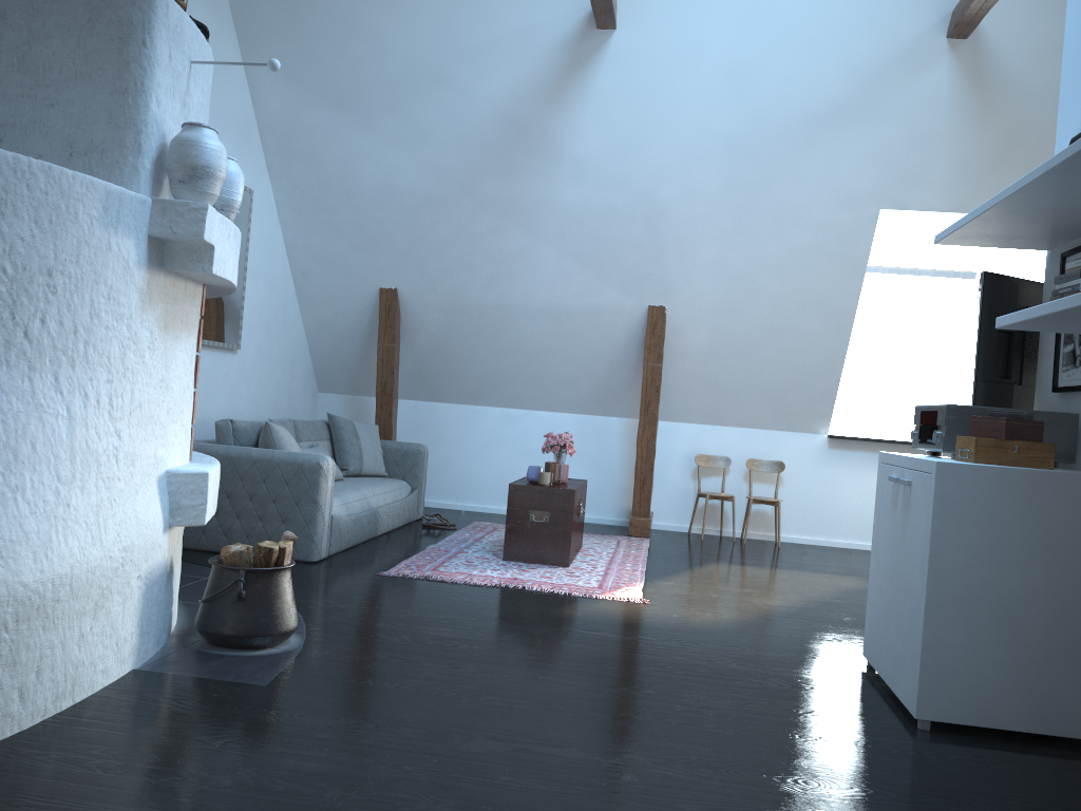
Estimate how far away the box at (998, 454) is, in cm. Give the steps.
Endpoints: (955, 448), (1054, 456)
True size: about 35.5 cm
Size in pixels = sqrt((1054 - 955)^2 + (456 - 448)^2) = 99 px
Focal length: about 940 px
Distance from the camera = focal length * true size / size in pixels = 940 * 35.5 / 99 = 337.1 cm
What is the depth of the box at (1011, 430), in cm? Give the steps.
Endpoints: (970, 425), (1043, 431)
True size: about 26.2 cm
Size in pixels = sqrt((1043 - 970)^2 + (431 - 425)^2) = 73 px
Distance from the camera = focal length * true size / size in pixels = 940 * 26.2 / 73 = 337.4 cm
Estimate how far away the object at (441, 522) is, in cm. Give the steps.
Endpoints: (422, 524), (455, 524)
True size: about 25.7 cm
Size in pixels = 455 - 422 = 33 px
Distance from the camera = focal length * true size / size in pixels = 940 * 25.7 / 33 = 732.1 cm
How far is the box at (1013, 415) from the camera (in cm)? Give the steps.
Endpoints: (987, 412), (1033, 416)
True size: about 16.5 cm
Size in pixels = sqrt((1033 - 987)^2 + (416 - 412)^2) = 46 px
Distance from the camera = focal length * true size / size in pixels = 940 * 16.5 / 46 = 337.2 cm
